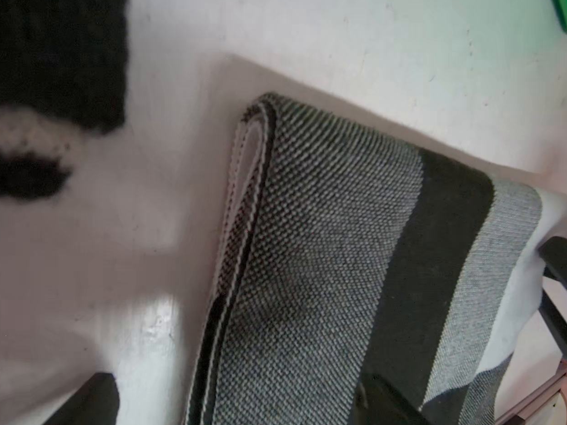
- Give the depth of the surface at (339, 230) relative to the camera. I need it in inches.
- 4.6 in.
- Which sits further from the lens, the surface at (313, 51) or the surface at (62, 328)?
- The surface at (313, 51).
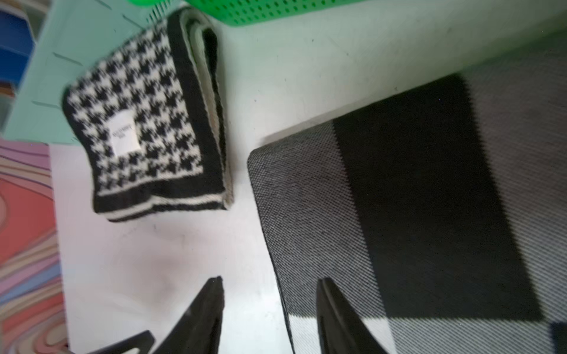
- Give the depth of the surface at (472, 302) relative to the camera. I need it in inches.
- 4.3 in.
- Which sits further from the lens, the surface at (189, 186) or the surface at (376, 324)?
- The surface at (189, 186).
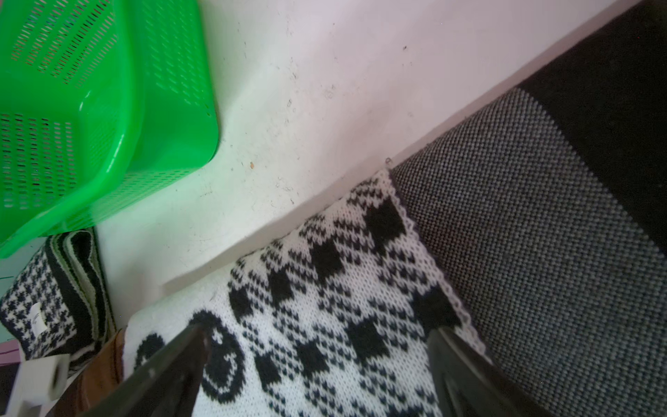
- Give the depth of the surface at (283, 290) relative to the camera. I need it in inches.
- 5.9 in.
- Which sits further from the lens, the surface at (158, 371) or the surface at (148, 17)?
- The surface at (148, 17).
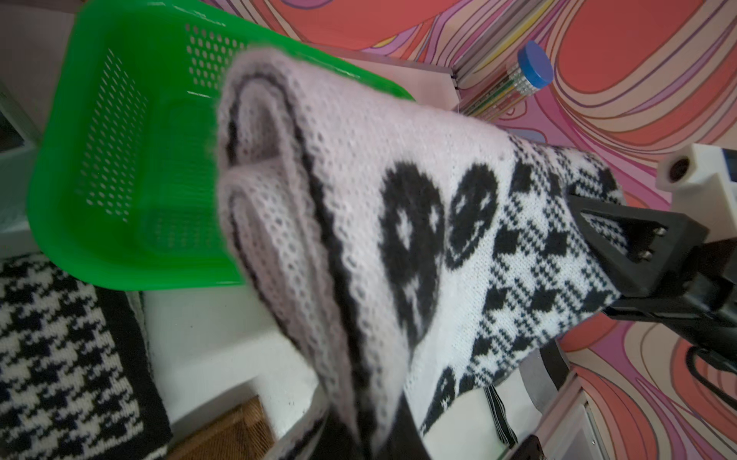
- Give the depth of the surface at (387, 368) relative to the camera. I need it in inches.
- 2.4 in.
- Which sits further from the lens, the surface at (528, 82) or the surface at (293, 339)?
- The surface at (528, 82).
